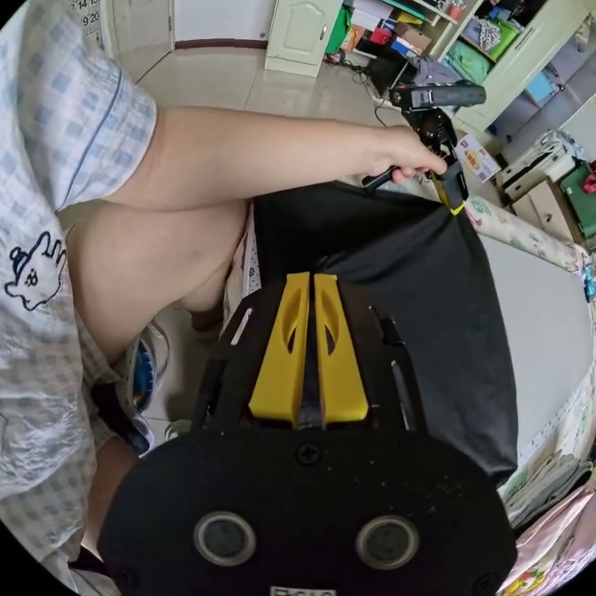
Along the viewing direction, how far away is point 339,415 (inches)?
It's about 2.4in away.
Along the viewing direction, how far away is point 259,447 (inches)?
It's about 1.9in away.
Along the viewing direction, how far away is point 345,373 (inches)?
It's about 2.8in away.
Along the viewing direction, how far away is point 446,243 (inches)?
It's about 10.7in away.
Along the viewing direction, how far away is point 451,320 (inches)?
It's about 10.0in away.
Along the viewing direction, how far away is point 170,347 (inches)?
It's about 25.0in away.
Depth estimate for point 294,204, please. Measure in inches.
10.0in.
How far apart are point 451,320 and point 345,373 in real space, point to point (inches)?
10.3in
